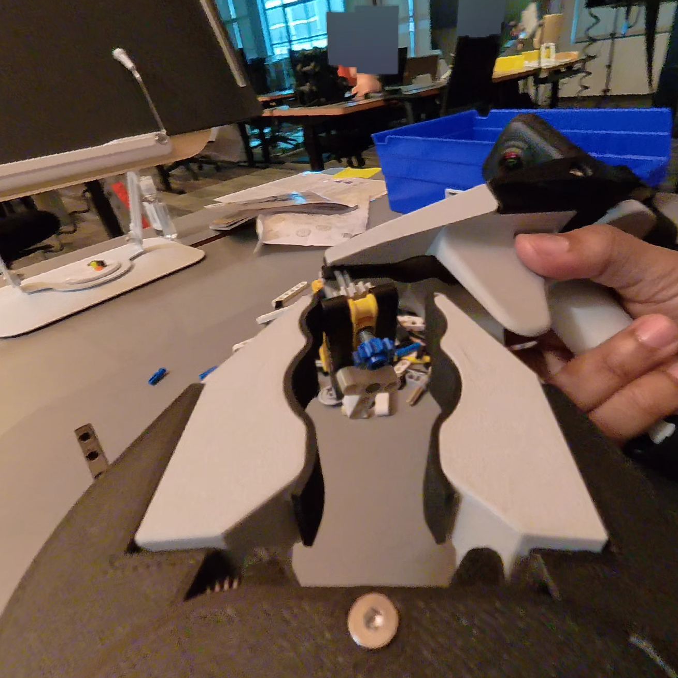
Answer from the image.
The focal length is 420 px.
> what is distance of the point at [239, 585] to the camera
About 3 in.
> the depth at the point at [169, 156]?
I'd say 18 in.
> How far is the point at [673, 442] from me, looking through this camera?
The depth is 6 in.
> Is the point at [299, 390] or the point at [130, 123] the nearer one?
The point at [299, 390], by the look of it.
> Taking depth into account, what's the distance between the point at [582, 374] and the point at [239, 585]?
It's about 6 in.
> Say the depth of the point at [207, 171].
The depth is 199 in.
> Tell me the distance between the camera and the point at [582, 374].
Looks like 6 in.
